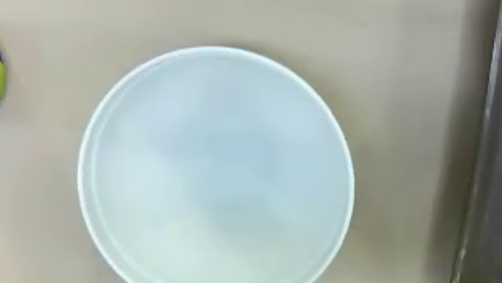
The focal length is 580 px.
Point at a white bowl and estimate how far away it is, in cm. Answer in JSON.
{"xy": [218, 170], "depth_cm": 27.6}
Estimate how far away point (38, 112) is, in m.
0.270
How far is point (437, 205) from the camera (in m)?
0.278
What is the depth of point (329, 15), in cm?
25.2
